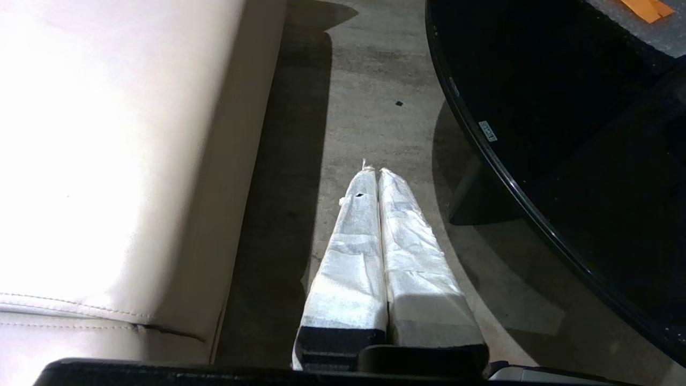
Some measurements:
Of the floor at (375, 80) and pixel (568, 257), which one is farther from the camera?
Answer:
the floor at (375, 80)
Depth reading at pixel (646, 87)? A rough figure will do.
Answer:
0.42 metres
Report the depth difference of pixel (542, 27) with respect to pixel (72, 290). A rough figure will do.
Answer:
0.19 metres
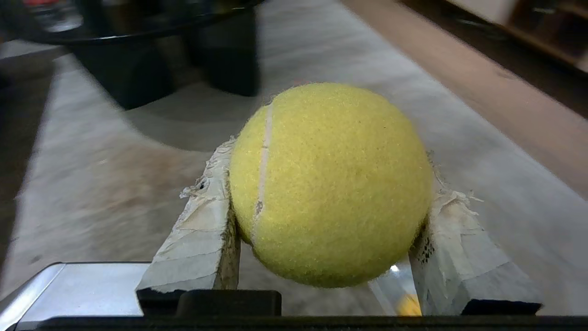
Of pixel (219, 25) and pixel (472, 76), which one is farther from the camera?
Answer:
pixel (472, 76)
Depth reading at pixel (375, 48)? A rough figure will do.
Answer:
1.36 metres
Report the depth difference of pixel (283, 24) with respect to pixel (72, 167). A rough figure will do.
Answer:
0.57 metres
